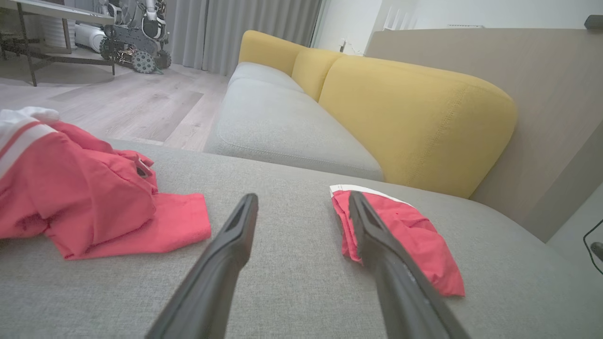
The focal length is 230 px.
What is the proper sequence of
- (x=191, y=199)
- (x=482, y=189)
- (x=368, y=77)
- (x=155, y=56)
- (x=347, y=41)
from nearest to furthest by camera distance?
1. (x=191, y=199)
2. (x=482, y=189)
3. (x=368, y=77)
4. (x=347, y=41)
5. (x=155, y=56)

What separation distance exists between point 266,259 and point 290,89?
54.66 inches

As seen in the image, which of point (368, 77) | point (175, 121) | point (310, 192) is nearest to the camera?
point (310, 192)

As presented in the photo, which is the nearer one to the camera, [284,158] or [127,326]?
[127,326]

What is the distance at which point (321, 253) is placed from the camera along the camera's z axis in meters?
0.279

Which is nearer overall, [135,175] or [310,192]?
[135,175]

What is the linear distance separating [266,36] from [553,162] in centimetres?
270.9

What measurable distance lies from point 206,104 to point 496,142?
1.919 metres

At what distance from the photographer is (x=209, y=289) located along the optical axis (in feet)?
0.203

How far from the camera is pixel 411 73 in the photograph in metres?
0.823

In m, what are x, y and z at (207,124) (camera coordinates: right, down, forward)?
(-0.623, -0.376, 1.528)

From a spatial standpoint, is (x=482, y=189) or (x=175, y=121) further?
(x=175, y=121)

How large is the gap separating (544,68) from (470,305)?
823 mm

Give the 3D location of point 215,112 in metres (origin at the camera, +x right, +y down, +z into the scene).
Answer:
(-0.670, -0.524, 1.776)

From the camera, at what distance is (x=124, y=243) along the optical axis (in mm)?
209

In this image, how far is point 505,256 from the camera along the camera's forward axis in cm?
39.7

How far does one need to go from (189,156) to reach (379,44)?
1656 mm

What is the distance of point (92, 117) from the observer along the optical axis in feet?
3.855

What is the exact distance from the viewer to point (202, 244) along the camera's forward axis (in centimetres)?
24.3

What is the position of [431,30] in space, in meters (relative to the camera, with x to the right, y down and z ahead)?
(0.656, -0.762, 1.137)

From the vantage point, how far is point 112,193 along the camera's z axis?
0.191 metres

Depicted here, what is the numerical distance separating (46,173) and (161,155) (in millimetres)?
222

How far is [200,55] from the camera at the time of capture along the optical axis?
312.5 centimetres
